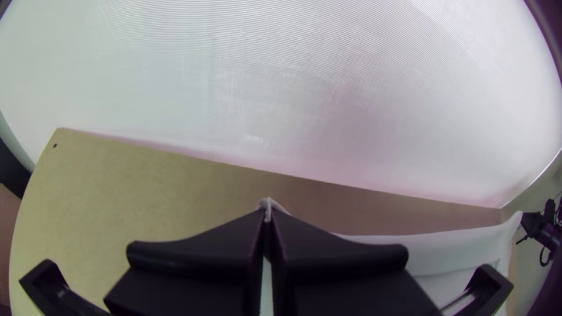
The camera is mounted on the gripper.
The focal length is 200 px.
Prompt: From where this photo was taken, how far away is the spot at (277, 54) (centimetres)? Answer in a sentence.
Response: From the lens, the spot at (277, 54) is about 12.1 cm away.

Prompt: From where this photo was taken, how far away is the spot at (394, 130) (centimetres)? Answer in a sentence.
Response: From the lens, the spot at (394, 130) is about 16.2 cm away.

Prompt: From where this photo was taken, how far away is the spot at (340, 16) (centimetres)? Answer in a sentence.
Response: From the lens, the spot at (340, 16) is about 9.3 cm away.

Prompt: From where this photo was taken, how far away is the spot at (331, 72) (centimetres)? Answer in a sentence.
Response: From the lens, the spot at (331, 72) is about 12.7 cm away.

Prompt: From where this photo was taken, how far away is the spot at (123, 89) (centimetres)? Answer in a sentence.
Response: From the lens, the spot at (123, 89) is about 14.2 cm away.

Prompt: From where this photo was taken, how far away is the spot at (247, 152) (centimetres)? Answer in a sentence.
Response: From the lens, the spot at (247, 152) is about 19.0 cm away.

